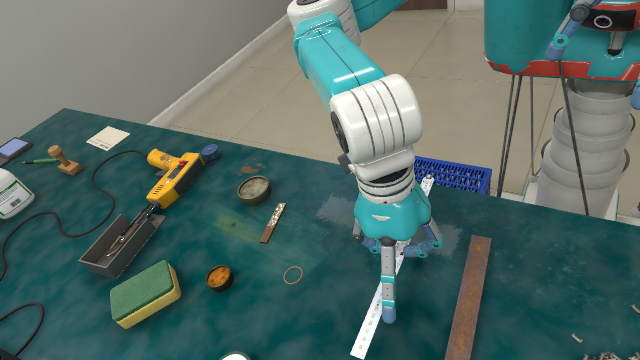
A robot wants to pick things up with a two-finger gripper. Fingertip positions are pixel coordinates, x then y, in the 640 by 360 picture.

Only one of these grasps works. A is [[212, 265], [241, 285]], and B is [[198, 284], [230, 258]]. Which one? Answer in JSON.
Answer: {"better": "A", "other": "slips"}

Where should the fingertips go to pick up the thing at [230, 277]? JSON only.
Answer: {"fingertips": [[204, 293], [237, 267]]}

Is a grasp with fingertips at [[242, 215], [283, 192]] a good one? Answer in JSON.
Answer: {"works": false, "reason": "slips"}

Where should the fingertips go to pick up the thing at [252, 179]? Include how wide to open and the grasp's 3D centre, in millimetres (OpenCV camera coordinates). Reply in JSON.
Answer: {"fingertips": [[235, 203], [275, 183]], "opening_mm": 84, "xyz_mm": [-122, 25, 725]}

